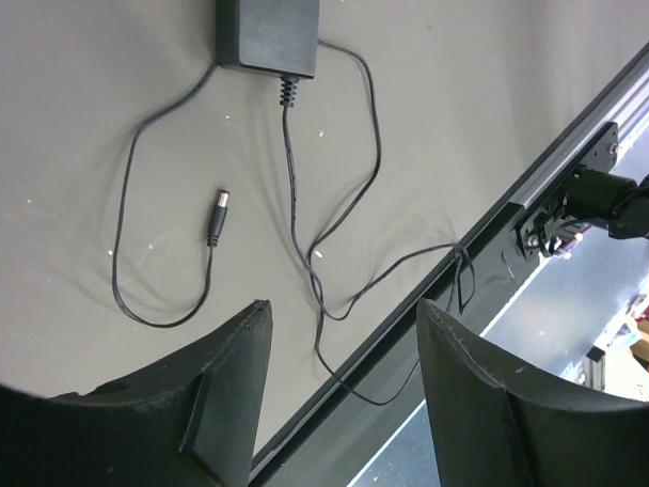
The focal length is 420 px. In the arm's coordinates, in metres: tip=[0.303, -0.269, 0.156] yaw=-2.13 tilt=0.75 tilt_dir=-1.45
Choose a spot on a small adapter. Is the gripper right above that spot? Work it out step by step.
Small adapter: at (265, 36)
Where the gripper would land: (210, 212)
Offset right in the image ≈ 0.027 m
Offset up in the image ≈ 0.093 m
Image right, in the arm's axes = (cos(yaw), sin(yaw)) = (cos(-2.13), sin(-2.13)) = (-0.531, -0.848)
Image up, in the arm's axes = (-sin(yaw), cos(yaw)) = (0.848, -0.531)
Move = offset right × image right + offset up × image up = 0.027 × (-0.531, -0.848) + 0.093 × (0.848, -0.531) = (0.065, -0.072) m
Target = tip + move = (0.303, -0.269) + (0.065, -0.072) = (0.368, -0.341) m
Length of the move = √(0.065² + (-0.072)²) = 0.097 m
Lined up (within 0.02 m)? 0.097 ≥ 0.02, so no
